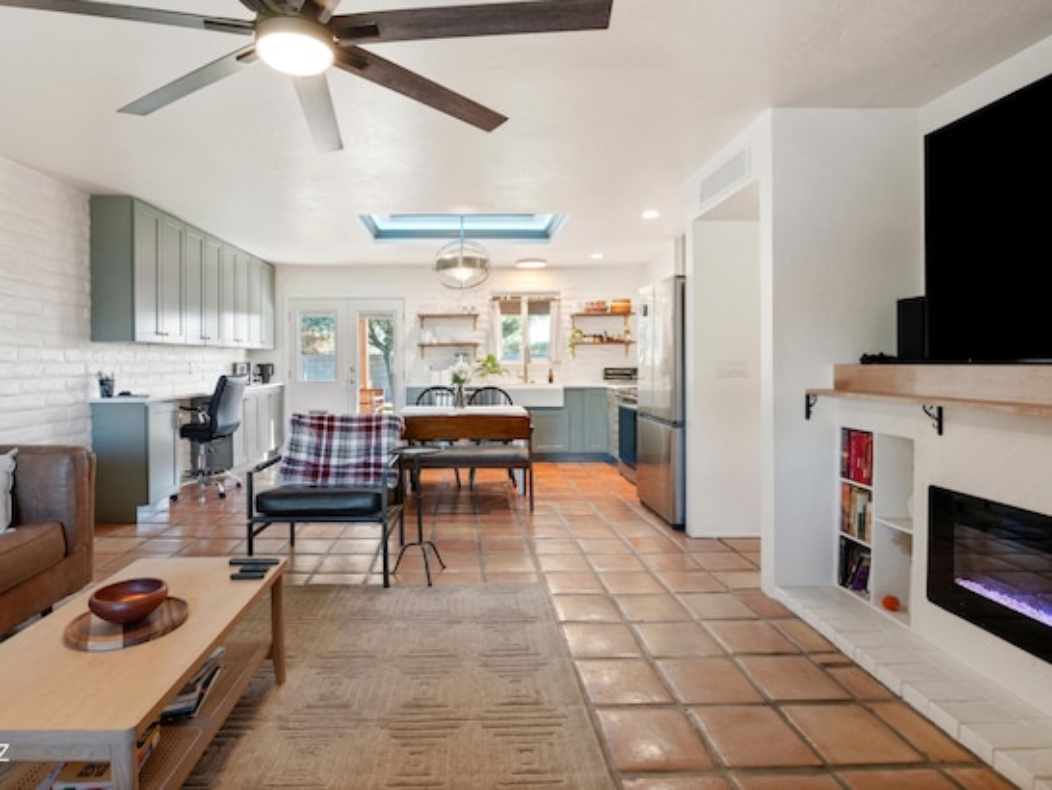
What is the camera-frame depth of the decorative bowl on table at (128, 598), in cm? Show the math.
Opposite edges: (88, 608), (168, 595)
True size parallel to the image plane ~ 22.9 cm
Size in the image = sqrt((168 - 88)**2 + (608 - 595)**2) = 81 px
Focal length ~ 580 px
Distance from the camera = focal length * true size / size in the image = 580 * 22.9 / 81 = 164.0 cm
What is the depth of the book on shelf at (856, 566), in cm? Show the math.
Opposite edges: (853, 541), (848, 589)
True size parallel to the image plane ~ 23.9 cm
Size in the image = sqrt((853 - 848)**2 + (589 - 541)**2) = 48 px
Distance from the camera = focal length * true size / size in the image = 580 * 23.9 / 48 = 288.8 cm
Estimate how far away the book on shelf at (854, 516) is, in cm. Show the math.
Opposite edges: (857, 486), (855, 539)
True size parallel to the image plane ~ 25.6 cm
Size in the image = sqrt((857 - 855)**2 + (539 - 486)**2) = 53 px
Distance from the camera = focal length * true size / size in the image = 580 * 25.6 / 53 = 280.2 cm
